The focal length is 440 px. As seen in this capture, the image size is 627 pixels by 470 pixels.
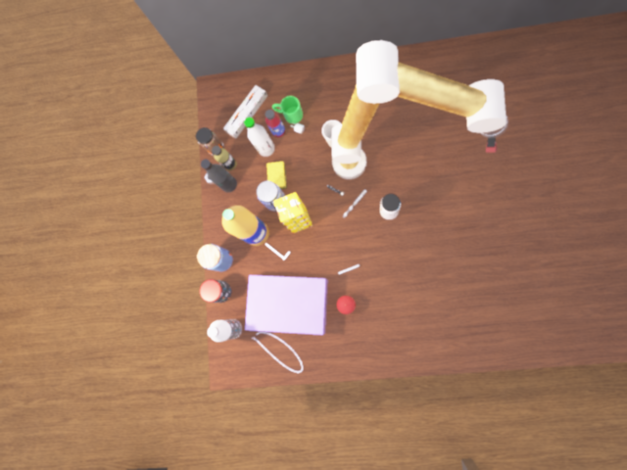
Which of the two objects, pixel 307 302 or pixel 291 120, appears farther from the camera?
pixel 291 120

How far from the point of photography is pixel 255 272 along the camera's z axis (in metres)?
1.519

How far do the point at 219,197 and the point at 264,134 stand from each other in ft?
0.961

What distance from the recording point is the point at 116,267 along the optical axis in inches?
92.02

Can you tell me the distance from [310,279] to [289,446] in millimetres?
1074

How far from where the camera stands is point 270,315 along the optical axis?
4.667 feet

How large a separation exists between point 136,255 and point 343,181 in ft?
4.399

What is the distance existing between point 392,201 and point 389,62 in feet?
1.746

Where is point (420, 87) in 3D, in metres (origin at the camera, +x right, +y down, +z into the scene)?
(0.232, -0.318, 0.957)

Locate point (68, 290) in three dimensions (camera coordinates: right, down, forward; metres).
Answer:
(-1.302, 0.294, 2.352)

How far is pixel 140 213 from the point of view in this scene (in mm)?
2369

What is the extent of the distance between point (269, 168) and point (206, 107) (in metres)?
0.364

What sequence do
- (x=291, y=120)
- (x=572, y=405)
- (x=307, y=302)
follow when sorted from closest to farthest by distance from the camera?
(x=307, y=302)
(x=291, y=120)
(x=572, y=405)

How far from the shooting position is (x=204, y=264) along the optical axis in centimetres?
141.0

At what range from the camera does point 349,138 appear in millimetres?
1231

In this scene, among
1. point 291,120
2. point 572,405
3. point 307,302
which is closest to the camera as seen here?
point 307,302

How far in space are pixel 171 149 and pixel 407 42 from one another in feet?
4.591

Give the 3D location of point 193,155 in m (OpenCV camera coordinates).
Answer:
(-0.645, -0.429, 2.385)

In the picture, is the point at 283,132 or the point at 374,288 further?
the point at 283,132

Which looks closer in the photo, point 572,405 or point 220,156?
point 220,156

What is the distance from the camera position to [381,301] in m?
1.448

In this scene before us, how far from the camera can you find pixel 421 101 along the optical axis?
99.0cm

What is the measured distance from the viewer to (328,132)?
1.523m
